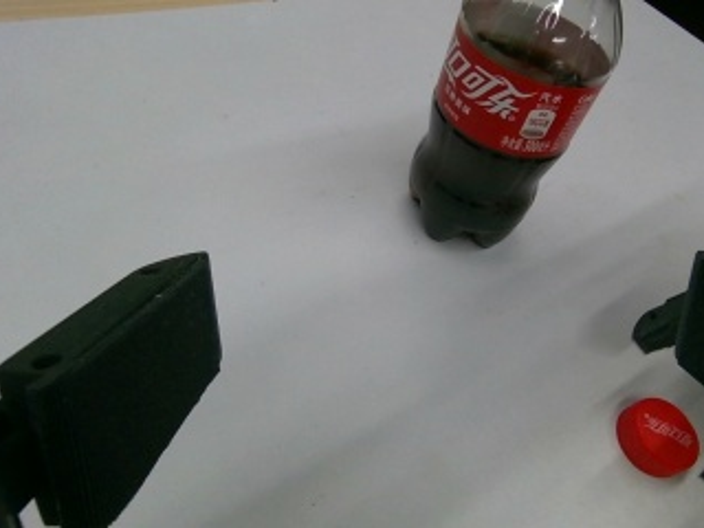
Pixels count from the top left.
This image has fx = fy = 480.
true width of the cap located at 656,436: 3.0 cm
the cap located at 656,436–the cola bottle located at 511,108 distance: 14.1 cm
